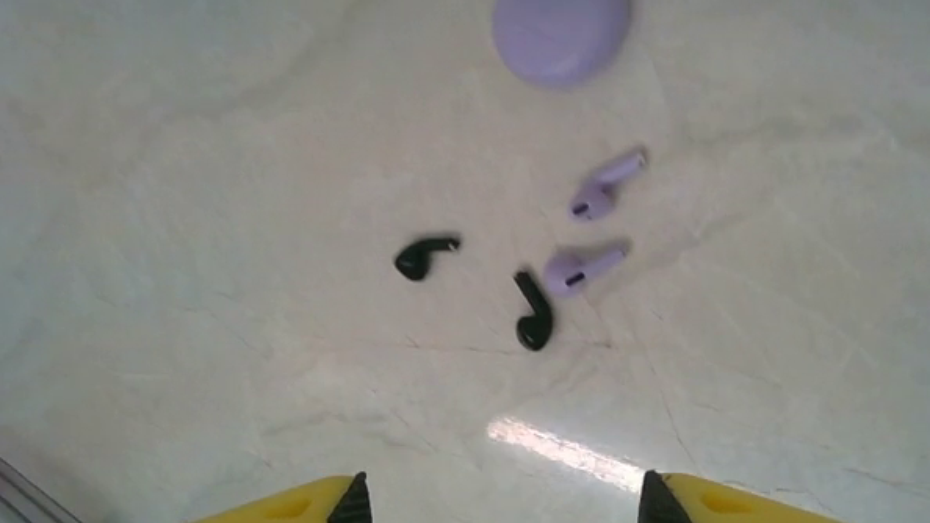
Sliding the lavender earbud at (592, 201) over to the black earbud at (534, 328) would move it in the image in this vertical direction: down.
The correct sideways move for the gripper to avoid the black earbud at (534, 328) is to the left.
In the image, the sideways direction toward the lavender earbud at (592, 201) for the gripper is right.
